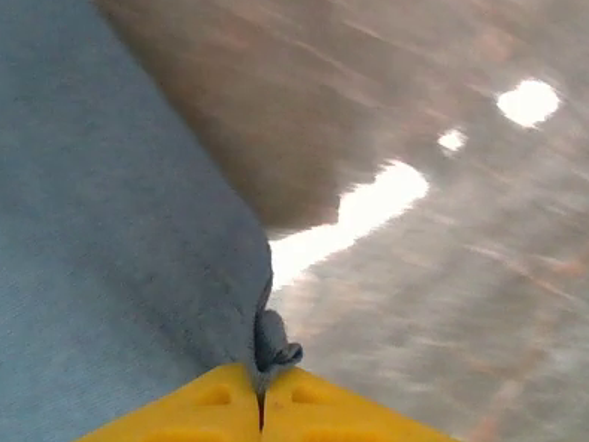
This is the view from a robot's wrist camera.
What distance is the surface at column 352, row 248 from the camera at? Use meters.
0.119 meters.
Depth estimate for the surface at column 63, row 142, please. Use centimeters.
10.1 centimeters.
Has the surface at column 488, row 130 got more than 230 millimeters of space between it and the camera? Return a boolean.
False
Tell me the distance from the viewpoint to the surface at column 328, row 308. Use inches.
4.9 inches.
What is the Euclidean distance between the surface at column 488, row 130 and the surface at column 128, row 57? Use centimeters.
6.6 centimeters.
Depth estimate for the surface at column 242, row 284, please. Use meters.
0.117 meters.
